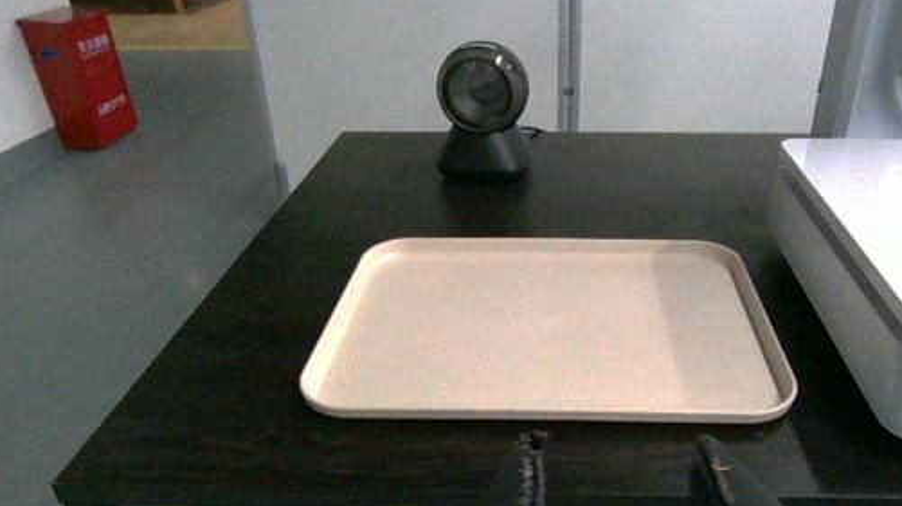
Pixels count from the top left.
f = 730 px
At what distance from the camera does the tray at [553, 326] appear, in mm? Answer in JSON. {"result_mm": 514}
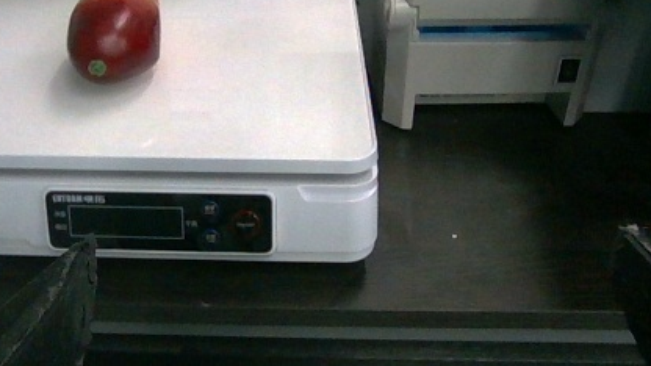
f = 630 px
At what distance from the camera does the mango appear, in mm? Answer in JSON. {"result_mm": 401}
